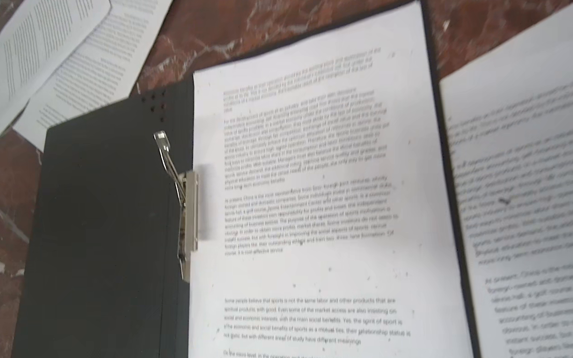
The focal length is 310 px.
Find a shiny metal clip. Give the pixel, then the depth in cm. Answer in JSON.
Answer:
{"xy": [191, 209], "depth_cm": 27.2}

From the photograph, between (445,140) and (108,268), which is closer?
(445,140)

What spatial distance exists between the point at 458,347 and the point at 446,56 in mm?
190

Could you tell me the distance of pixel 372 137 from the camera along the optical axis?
0.797 ft

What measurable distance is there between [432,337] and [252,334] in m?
0.13

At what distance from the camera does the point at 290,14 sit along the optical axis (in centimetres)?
31.1

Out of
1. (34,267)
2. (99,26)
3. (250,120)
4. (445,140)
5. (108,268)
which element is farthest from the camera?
(99,26)

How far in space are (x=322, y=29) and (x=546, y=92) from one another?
0.566ft

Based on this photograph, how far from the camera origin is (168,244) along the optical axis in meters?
0.30

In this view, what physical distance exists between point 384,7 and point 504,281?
0.701 ft

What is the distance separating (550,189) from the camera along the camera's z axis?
0.630 feet

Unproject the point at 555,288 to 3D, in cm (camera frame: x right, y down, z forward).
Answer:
(15.5, 6.0, 17.8)

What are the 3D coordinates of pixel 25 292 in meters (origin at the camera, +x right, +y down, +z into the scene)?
(-0.323, 0.132, 0.368)

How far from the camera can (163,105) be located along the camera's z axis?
13.79 inches

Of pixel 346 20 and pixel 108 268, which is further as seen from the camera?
pixel 108 268

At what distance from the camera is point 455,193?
0.694ft

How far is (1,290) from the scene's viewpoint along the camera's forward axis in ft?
1.29

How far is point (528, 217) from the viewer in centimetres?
19.3
